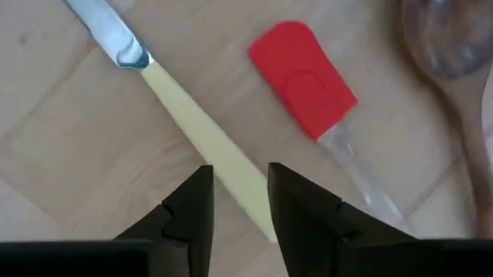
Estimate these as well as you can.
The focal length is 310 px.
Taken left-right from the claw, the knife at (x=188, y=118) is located 21 millimetres to the left.
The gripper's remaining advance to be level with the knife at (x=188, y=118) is 50 millimetres.
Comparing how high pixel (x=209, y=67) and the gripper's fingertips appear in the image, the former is higher.
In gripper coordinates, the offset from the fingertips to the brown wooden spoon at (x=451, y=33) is 105 millimetres to the right, 46 millimetres up and 54 millimetres forward.
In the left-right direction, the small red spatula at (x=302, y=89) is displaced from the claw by 36 millimetres to the right.
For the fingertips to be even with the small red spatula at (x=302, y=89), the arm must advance 52 millimetres.
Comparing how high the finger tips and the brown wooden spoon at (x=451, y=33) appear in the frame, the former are lower.
